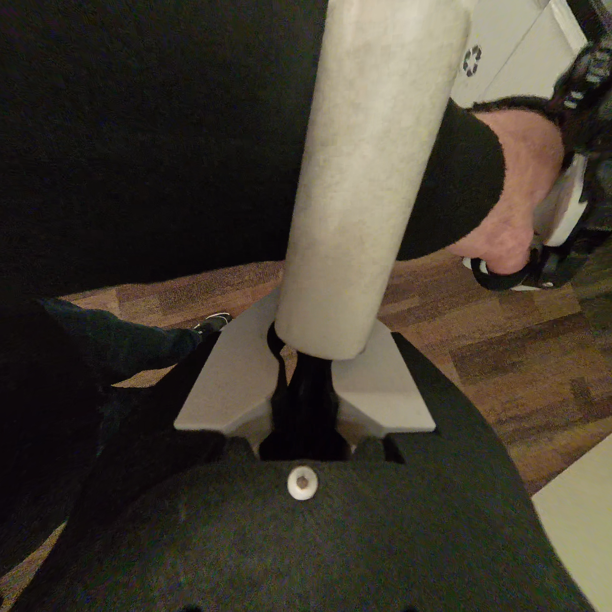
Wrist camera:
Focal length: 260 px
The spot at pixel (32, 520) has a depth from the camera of 10.7 in.
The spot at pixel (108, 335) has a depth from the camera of 19.8 in.
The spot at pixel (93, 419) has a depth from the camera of 14.4 in.
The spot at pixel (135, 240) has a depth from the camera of 2.5 in.
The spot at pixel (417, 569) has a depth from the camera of 1.6 in.
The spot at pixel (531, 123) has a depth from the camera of 5.2 in.
